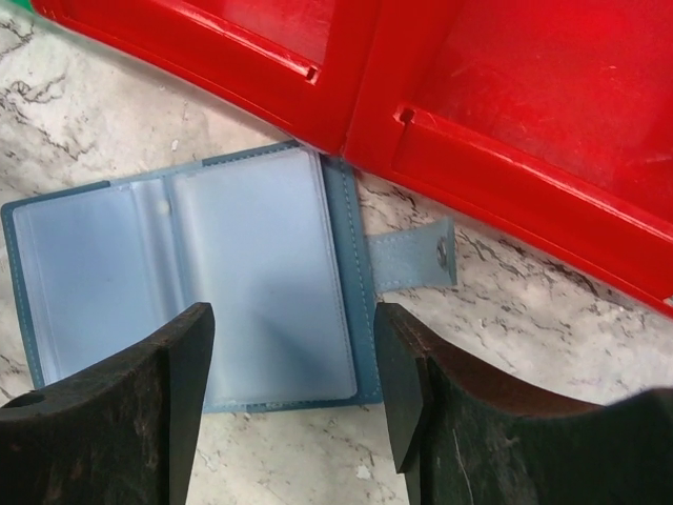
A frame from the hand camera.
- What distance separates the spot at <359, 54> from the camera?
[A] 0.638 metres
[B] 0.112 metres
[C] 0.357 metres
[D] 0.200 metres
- [B]
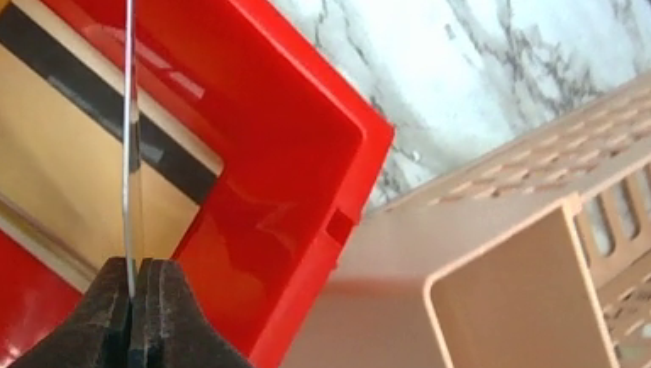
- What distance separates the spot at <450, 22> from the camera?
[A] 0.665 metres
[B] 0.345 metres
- [B]
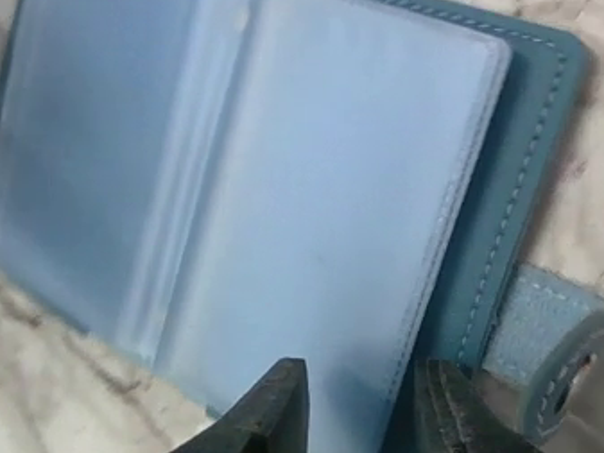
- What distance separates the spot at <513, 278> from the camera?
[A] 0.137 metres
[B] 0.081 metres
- [A]
